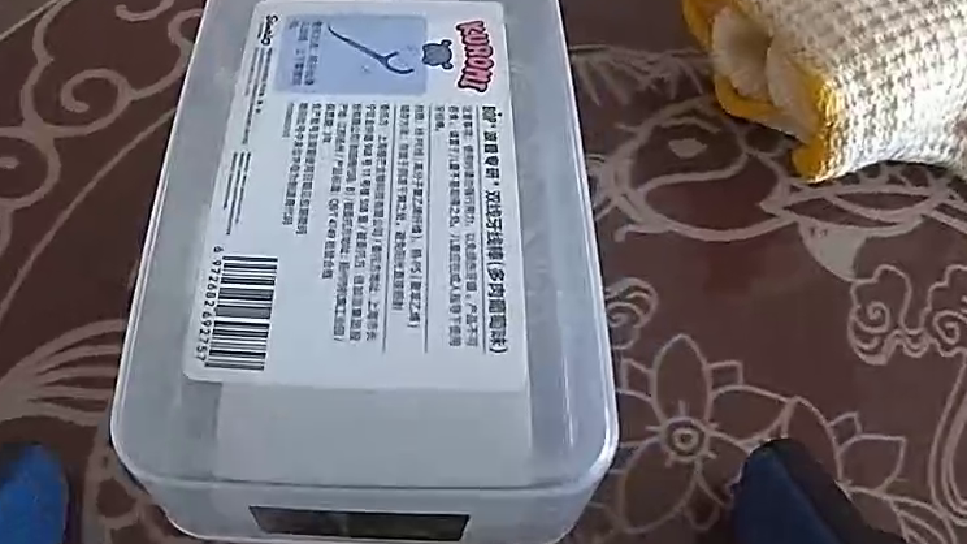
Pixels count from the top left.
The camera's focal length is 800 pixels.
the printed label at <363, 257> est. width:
3.9 centimetres
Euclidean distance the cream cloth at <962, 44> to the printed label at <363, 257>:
11.4 centimetres
